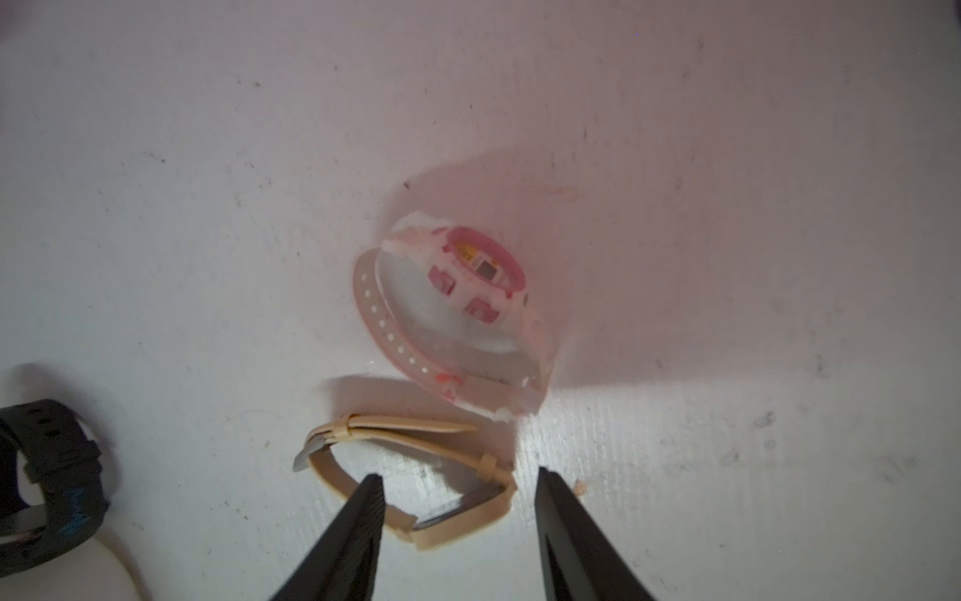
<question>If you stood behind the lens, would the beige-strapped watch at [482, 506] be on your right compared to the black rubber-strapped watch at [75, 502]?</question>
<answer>yes</answer>
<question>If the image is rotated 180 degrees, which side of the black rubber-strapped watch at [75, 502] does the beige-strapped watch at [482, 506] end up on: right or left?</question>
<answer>left</answer>
